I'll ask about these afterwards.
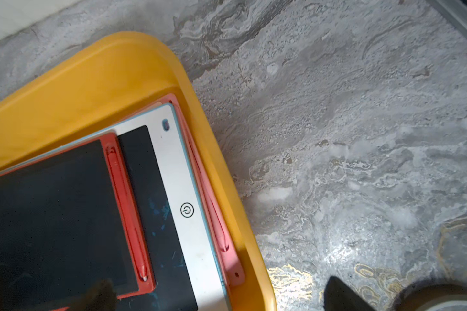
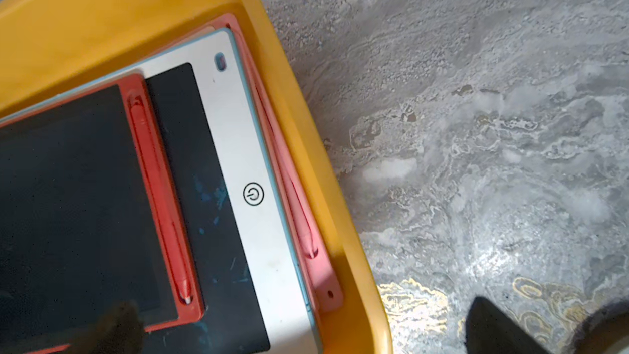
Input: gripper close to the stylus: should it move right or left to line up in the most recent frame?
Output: left
